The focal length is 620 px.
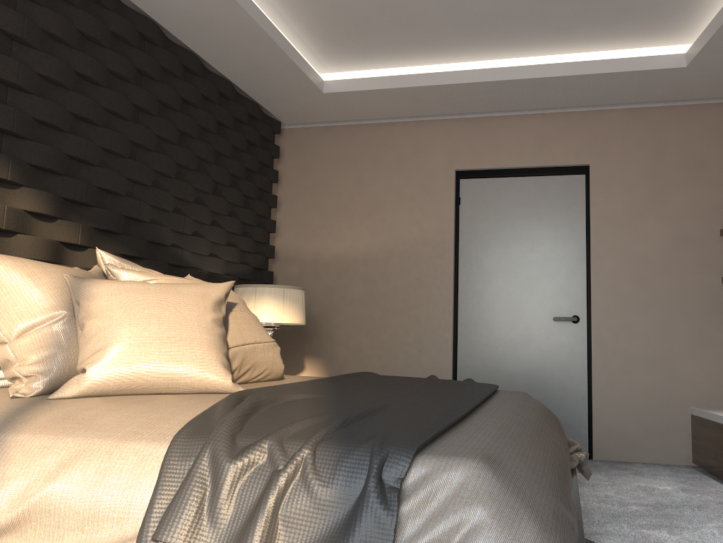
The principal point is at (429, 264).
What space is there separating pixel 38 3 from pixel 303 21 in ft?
4.77

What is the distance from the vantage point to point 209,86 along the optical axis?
393 centimetres

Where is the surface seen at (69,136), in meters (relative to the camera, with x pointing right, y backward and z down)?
(-1.64, -2.83, -0.59)

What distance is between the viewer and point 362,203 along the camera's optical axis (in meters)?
4.89

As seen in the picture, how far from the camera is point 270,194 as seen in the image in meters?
4.79

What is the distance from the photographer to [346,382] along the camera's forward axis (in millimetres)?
2253

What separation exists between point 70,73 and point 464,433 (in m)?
2.53

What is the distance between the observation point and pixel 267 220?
475cm

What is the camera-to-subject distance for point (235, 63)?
3.92 m

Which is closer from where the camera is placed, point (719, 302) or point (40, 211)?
point (40, 211)

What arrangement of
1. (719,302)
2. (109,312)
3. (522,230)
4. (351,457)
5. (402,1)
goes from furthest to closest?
(522,230), (719,302), (402,1), (109,312), (351,457)

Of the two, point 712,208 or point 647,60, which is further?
point 712,208

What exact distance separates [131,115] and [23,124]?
715 mm

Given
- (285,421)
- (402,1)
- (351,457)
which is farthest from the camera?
(402,1)

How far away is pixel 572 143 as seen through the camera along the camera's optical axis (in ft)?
15.0

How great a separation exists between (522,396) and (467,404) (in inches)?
33.0

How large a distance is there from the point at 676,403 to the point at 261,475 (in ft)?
11.8

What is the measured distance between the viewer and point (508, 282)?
15.1ft

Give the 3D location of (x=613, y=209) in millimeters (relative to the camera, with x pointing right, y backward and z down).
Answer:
(1321, -4455, -399)

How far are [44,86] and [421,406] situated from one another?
228 centimetres

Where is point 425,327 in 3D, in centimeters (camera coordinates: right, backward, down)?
(-3, -466, 47)

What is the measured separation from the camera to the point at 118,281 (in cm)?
195

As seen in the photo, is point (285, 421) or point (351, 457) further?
point (285, 421)
